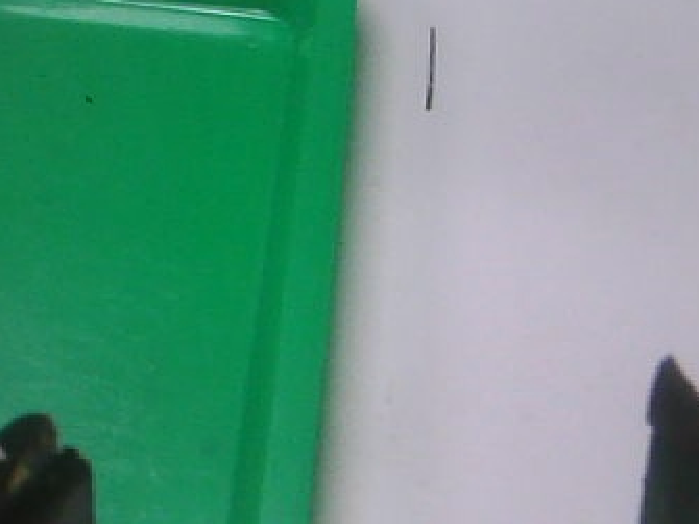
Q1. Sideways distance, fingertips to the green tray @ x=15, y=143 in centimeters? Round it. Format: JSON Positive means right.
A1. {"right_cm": -12}

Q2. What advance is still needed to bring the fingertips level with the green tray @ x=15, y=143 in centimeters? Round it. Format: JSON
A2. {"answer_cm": 25}

